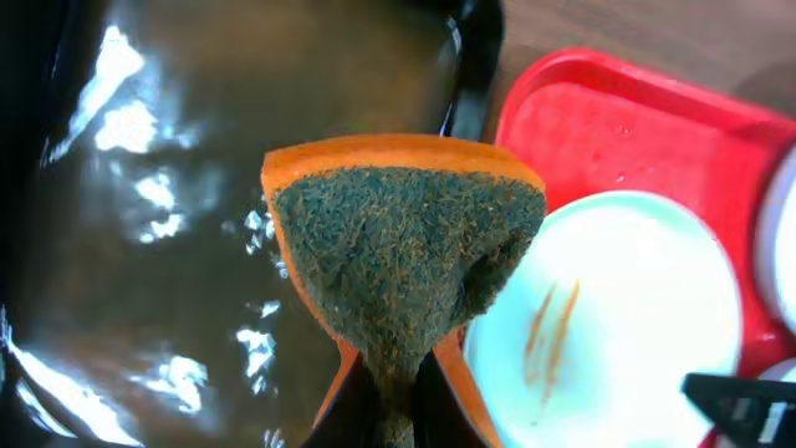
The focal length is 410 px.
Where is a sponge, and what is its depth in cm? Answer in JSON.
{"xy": [407, 212], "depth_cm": 7.3}
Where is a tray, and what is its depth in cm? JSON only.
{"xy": [612, 126], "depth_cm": 24.3}
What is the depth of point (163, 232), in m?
0.19
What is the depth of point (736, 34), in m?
0.26
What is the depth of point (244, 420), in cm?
20.8
